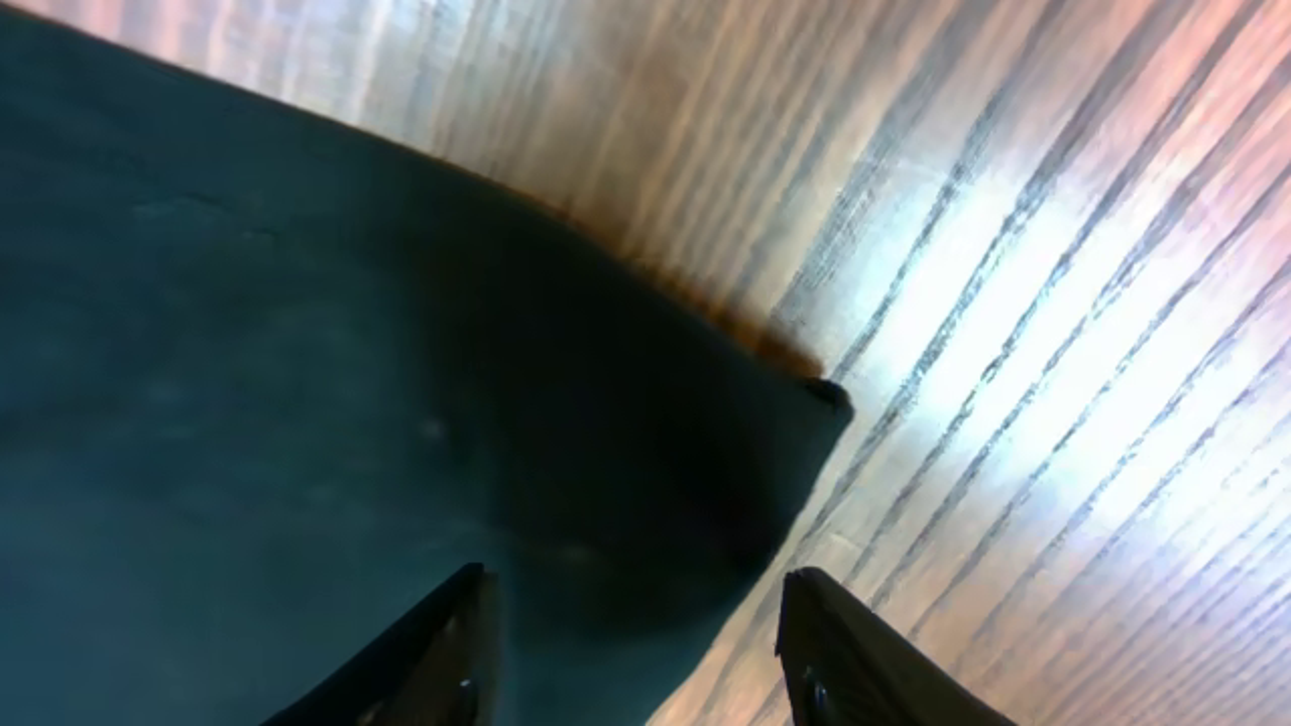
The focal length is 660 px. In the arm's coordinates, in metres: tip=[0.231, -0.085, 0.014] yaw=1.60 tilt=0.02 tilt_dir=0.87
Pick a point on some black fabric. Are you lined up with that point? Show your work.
Black fabric: at (351, 390)
Where the gripper would land: (637, 513)
Offset right in the image ≈ -0.045 m
Offset up in the image ≈ 0.022 m
Image right, in the arm's axes = (cos(yaw), sin(yaw)) = (cos(1.60), sin(1.60)) = (-0.029, 1.000)
Image up, in the arm's axes = (-sin(yaw), cos(yaw)) = (-1.000, -0.029)
Move = offset right × image right + offset up × image up = -0.045 × (-0.029, 1.000) + 0.022 × (-1.000, -0.029) = (-0.021, -0.046) m
Goal = tip + move = (0.231, -0.085) + (-0.021, -0.046) = (0.210, -0.131) m
Length of the move = √((-0.021)² + (-0.046)²) = 0.051 m
Lined up (within 0.02 m)? 0.051 ≥ 0.02, so no
